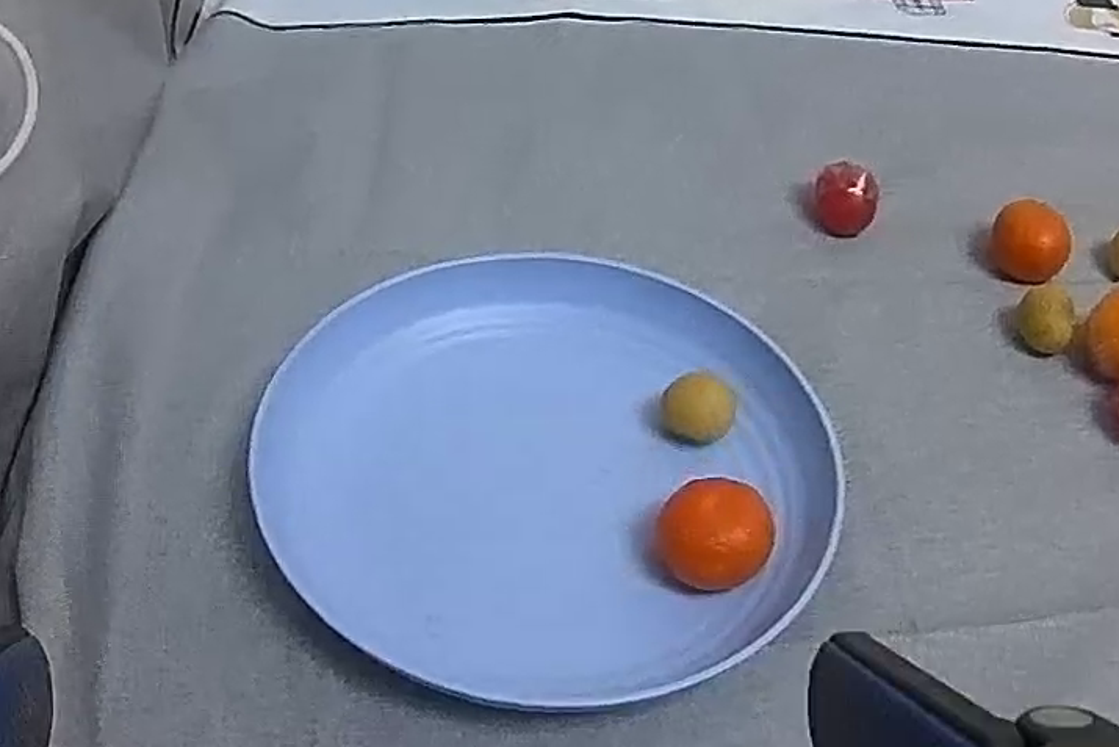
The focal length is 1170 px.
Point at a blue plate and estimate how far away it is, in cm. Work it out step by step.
Position in the image: (437, 506)
Opposite edges: (248, 483), (842, 483)
Apparent size = 842 - 248 = 594 px
Physical size: about 19.7 cm
Distance = focal length * physical size / apparent size = 1170 * 19.7 / 594 = 38.8 cm
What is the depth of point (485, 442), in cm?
41.3
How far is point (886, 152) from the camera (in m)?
0.551
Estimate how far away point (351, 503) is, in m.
0.388
